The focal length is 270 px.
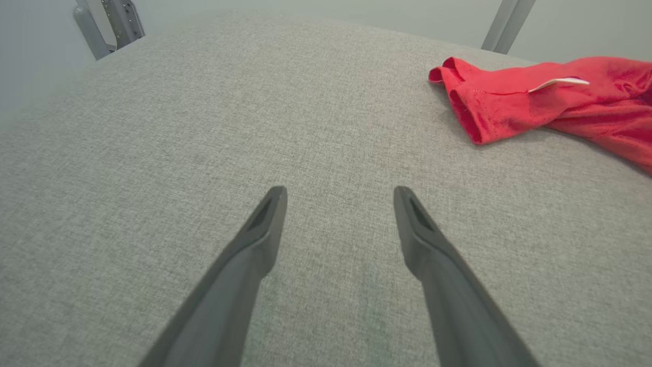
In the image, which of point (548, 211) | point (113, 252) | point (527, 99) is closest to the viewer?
point (113, 252)

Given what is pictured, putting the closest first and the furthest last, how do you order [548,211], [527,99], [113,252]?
[113,252] < [548,211] < [527,99]

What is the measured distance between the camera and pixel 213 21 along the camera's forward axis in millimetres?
340

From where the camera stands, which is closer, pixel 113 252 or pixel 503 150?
pixel 113 252

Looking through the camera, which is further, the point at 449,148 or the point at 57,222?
the point at 449,148

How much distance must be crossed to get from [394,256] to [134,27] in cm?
100.4

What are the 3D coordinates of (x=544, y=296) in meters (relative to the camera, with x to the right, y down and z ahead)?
(0.111, 0.058, 0.132)

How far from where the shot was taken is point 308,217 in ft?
0.501

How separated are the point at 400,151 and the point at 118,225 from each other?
0.175 meters

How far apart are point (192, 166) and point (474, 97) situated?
196 mm

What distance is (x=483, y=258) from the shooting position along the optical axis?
14.3 centimetres

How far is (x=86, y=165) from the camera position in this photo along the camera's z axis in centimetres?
16.8

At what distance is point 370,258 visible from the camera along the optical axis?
14.1cm

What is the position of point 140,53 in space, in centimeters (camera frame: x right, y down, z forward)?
(-18.8, -13.2, 27.0)

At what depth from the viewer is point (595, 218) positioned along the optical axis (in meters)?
0.161

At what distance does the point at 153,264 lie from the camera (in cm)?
13.4

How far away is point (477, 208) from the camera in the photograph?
16.1 centimetres

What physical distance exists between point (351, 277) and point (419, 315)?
0.119 feet

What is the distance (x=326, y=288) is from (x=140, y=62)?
27.4 centimetres

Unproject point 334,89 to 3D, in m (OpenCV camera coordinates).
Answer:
(0.007, -0.081, 0.232)

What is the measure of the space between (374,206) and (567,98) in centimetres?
17.4

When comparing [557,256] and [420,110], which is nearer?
[557,256]

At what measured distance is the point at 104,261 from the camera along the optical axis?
13.3 cm
